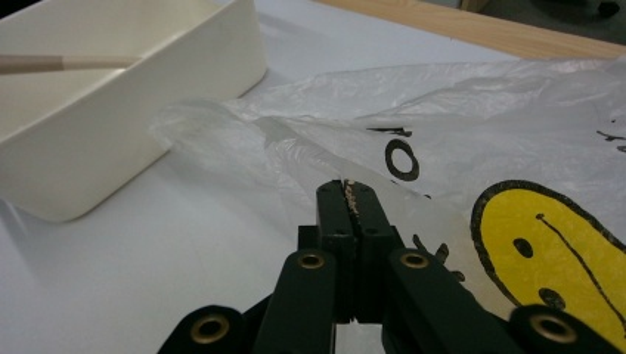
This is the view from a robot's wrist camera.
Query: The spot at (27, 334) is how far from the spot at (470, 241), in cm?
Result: 30.5 centimeters.
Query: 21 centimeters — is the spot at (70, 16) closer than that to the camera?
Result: No.
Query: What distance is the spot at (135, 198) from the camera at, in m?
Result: 0.277 meters.
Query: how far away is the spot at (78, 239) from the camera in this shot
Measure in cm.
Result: 25.9 centimeters.
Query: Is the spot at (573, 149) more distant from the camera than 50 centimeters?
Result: No.
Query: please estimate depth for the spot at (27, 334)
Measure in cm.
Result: 21.9 centimeters.
